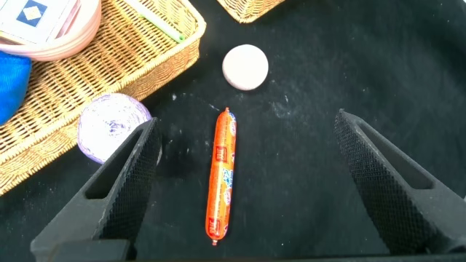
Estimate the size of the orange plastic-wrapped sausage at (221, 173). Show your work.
Real size ≈ 17.7 cm
Endpoints: (214, 245), (228, 108)
Size in pixels = √((228 - 214)² + (245 - 108)²) = 138 px
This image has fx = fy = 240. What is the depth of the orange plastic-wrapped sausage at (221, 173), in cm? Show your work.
Distance = focal length × real size / size in pixels = 240 × 17.7 / 138 = 30.8 cm
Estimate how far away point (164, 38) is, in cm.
35.4
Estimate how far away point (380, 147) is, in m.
0.097
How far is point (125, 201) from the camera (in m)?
0.082
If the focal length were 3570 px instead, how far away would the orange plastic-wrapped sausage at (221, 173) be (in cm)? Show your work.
Distance = focal length × real size / size in pixels = 3570 × 17.7 / 138 = 457.9 cm
